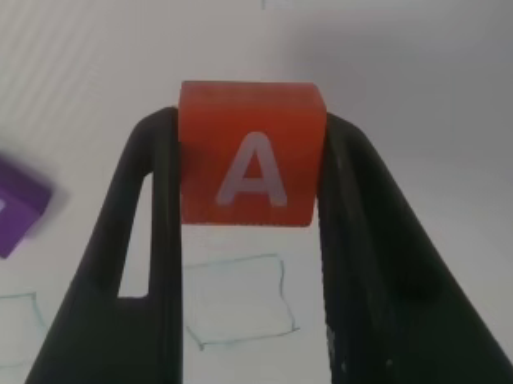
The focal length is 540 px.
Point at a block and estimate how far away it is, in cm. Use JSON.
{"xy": [249, 159], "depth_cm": 11.3}
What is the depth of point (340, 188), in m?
0.097
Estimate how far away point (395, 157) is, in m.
0.200
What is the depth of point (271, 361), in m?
0.253
